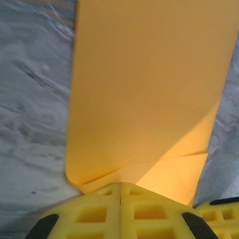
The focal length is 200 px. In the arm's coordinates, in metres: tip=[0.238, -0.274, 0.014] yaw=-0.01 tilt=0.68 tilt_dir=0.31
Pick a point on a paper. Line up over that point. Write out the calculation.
Paper: at (153, 89)
Spot straight below the gripper: (116, 191)
Offset right in the image: about 0.020 m
Offset up in the image: about 0.048 m
Image right, in the arm's axes = (cos(yaw), sin(yaw)) = (cos(-0.01), sin(-0.01)) = (1.000, -0.010)
Image up, in the arm's axes = (-sin(yaw), cos(yaw)) = (0.010, 1.000)
Move = offset right * image right + offset up * image up = 0.020 * (1.000, -0.010) + 0.048 * (0.010, 1.000) = (0.020, 0.048) m
New position = tip + move = (0.238, -0.274) + (0.020, 0.048) = (0.258, -0.226) m
Distance to move = sqrt(0.020^2 + 0.048^2) = 0.052 m
Lined up before moving (within 0.02 m)? 0.052 >= 0.02, so no
